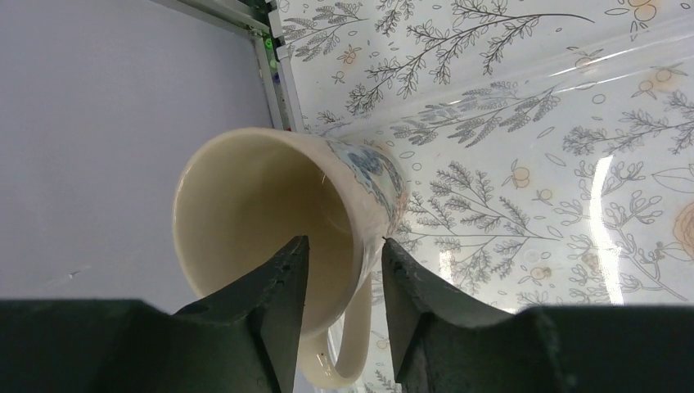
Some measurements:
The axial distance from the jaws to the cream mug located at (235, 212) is 2.2 centimeters.
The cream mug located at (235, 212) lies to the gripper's left.
